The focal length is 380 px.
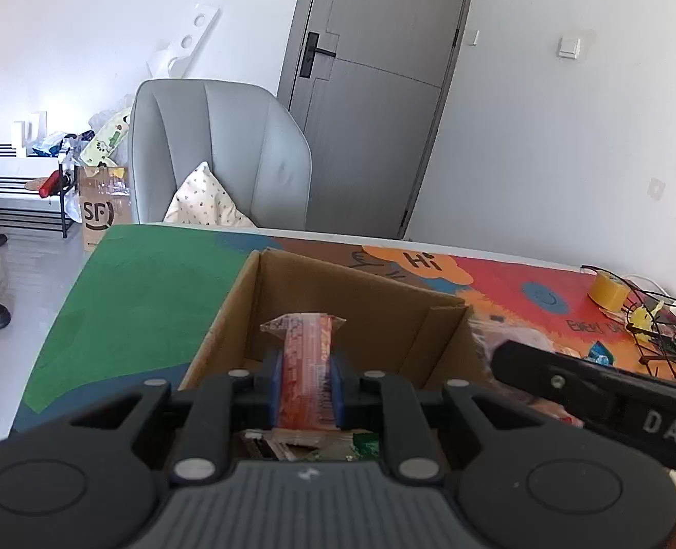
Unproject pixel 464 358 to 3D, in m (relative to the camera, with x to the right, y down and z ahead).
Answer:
(0.084, 0.055, 0.239)

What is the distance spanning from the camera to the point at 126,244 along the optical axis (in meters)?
0.395

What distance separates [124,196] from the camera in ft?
4.557

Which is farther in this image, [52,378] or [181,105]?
[181,105]

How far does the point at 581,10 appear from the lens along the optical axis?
3.021 ft

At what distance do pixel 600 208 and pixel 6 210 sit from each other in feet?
8.857

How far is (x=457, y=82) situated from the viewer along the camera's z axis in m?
1.752

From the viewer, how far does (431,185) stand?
6.518 feet

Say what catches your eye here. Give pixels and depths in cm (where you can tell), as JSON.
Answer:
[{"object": "grey armchair", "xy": [220, 154], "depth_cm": 81.9}, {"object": "shoe rack", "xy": [14, 185], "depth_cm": 145.9}, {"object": "orange-red snack packet", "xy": [306, 360], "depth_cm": 14.1}, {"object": "wire basket", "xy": [667, 334]}, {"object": "yellow tape roll", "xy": [608, 289], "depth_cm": 57.3}, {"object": "open cardboard box", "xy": [235, 303], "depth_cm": 20.3}]

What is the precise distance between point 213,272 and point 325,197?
1.691 metres

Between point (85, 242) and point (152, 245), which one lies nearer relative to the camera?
point (152, 245)

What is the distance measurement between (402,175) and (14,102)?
216.6 cm

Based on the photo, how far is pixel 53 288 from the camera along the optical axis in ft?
4.129

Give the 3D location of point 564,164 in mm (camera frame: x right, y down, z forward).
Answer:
(793, -370, 1122)

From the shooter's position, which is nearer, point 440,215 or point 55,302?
point 55,302

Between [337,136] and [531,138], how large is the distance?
97.2 centimetres

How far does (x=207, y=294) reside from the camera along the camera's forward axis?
1.178ft

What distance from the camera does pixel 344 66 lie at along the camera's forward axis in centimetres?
167.3
